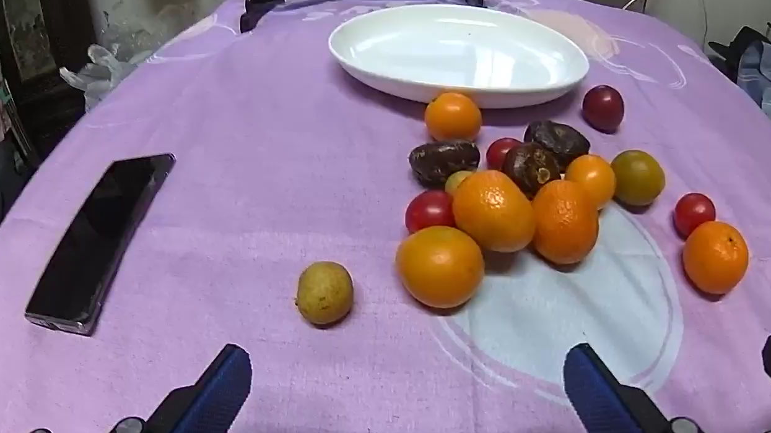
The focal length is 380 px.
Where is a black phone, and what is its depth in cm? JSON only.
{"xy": [100, 241], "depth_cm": 19.6}
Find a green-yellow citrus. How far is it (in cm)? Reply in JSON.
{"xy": [638, 177], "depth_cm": 21.1}
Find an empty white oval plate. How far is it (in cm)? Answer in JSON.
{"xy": [458, 54], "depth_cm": 36.8}
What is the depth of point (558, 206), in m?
0.18
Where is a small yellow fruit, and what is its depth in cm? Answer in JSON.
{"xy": [324, 293], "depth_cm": 16.3}
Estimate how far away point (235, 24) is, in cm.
47.1
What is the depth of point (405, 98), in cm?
28.5
